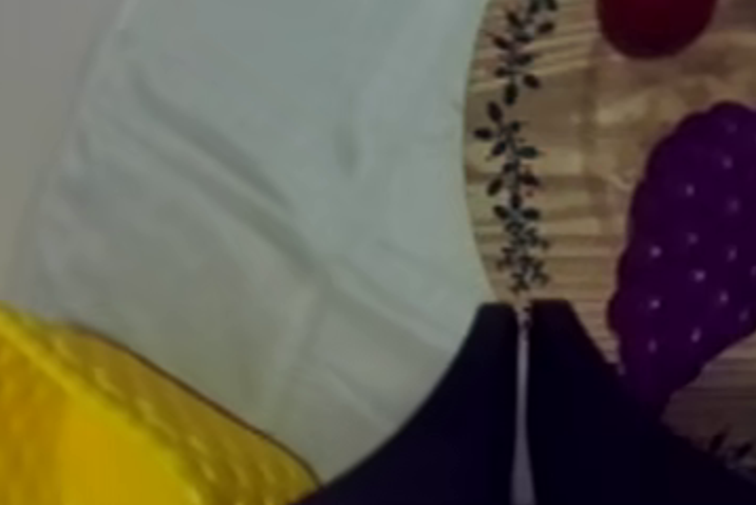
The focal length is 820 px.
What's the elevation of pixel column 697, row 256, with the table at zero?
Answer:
5.1 cm
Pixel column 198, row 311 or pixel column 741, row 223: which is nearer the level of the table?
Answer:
pixel column 198, row 311
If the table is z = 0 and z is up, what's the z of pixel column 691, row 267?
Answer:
5.0 cm
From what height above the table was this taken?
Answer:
34.0 cm
